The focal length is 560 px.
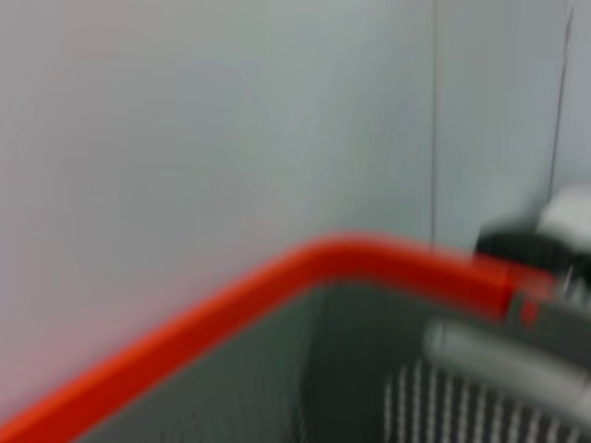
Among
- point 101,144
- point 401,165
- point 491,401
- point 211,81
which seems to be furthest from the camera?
point 401,165

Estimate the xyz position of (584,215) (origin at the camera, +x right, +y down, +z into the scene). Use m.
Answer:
(0.362, -0.012, 0.699)

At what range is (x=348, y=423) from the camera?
1.281 ft

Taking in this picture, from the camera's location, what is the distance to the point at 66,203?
23.9 centimetres

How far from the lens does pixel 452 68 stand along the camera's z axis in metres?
0.472

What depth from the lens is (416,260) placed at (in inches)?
12.60

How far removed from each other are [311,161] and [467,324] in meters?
0.135

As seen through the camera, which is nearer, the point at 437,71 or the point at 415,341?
the point at 415,341

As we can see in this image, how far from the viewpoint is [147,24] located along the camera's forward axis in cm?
24.7

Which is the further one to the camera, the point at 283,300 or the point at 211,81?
the point at 283,300

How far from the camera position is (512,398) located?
31.6 cm

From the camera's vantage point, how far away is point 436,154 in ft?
1.582

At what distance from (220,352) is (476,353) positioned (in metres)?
0.146

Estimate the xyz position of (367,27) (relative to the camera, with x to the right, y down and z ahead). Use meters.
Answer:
(0.050, -0.129, 0.368)

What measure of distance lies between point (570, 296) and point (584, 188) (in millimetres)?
546

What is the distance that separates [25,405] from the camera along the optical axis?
0.250 m

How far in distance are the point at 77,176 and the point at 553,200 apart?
26.74 inches

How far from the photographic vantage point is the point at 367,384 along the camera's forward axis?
1.235 ft

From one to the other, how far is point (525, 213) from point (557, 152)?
5.02 inches

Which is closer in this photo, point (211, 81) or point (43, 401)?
point (43, 401)

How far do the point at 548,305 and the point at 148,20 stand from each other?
9.10 inches

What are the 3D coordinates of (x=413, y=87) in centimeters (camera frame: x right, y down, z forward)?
(9.4, -10.5, 43.1)

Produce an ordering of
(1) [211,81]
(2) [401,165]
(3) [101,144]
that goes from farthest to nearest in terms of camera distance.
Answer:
(2) [401,165] > (1) [211,81] > (3) [101,144]
